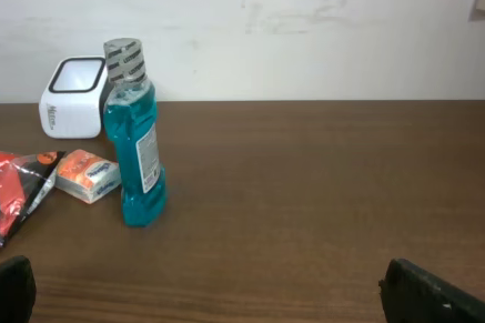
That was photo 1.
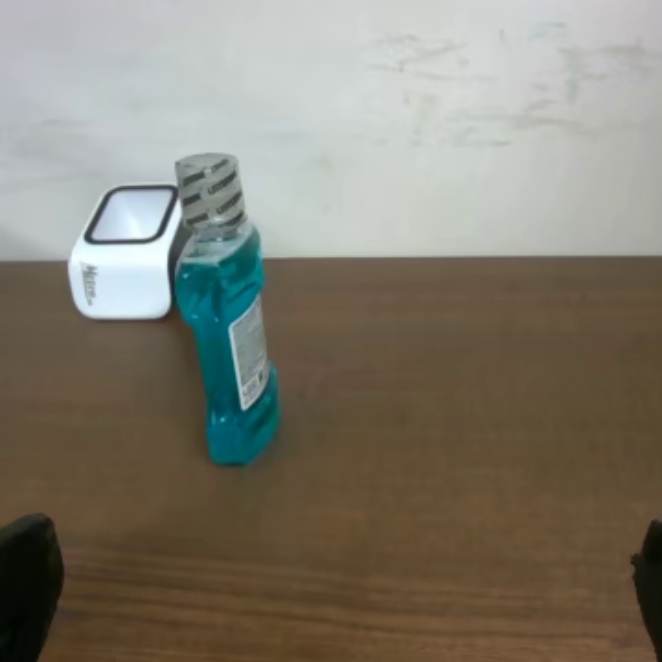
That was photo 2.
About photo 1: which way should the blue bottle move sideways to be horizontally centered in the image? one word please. right
